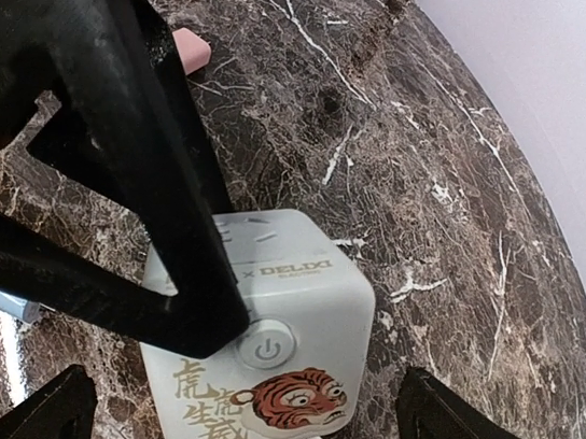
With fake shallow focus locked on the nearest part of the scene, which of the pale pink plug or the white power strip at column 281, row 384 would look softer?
the pale pink plug

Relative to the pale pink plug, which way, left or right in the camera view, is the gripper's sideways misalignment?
right

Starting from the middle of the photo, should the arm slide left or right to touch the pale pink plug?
left

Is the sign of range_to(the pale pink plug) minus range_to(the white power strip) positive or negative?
positive

